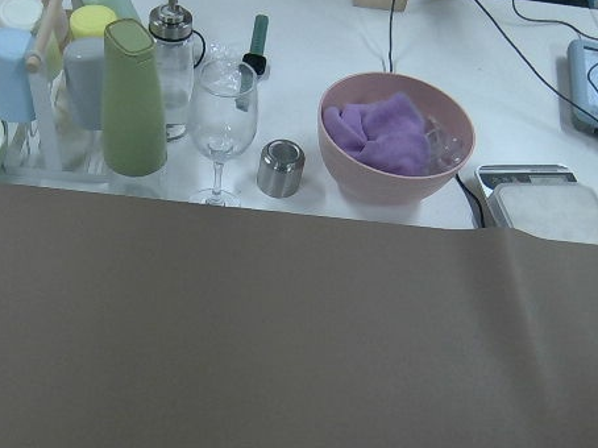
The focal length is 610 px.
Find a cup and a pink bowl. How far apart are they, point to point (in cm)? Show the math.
Cup: at (5, 90), depth: about 68.1 cm
Pink bowl: at (362, 182), depth: about 71.7 cm
Difference in the image plane: about 41.5 cm
Depth difference = 71.7 - 68.1 = 3.6 cm
Straight-line distance = sqrt(difference in the image plane^2 + depth difference^2) = sqrt(41.5^2 + 3.6^2) = 41.7 cm
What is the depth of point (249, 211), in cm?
63.9
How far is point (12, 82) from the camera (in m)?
0.670
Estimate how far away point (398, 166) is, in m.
0.710
